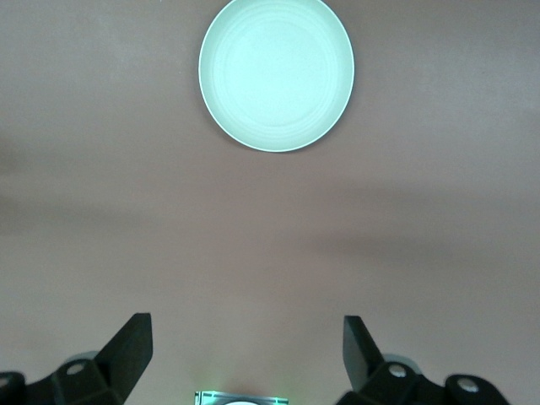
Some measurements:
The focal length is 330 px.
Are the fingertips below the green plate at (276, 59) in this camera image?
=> yes
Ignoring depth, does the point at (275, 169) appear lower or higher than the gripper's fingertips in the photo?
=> higher
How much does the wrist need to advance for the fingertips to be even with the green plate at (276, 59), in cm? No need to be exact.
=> 35 cm
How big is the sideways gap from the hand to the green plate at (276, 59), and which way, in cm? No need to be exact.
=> 2 cm right
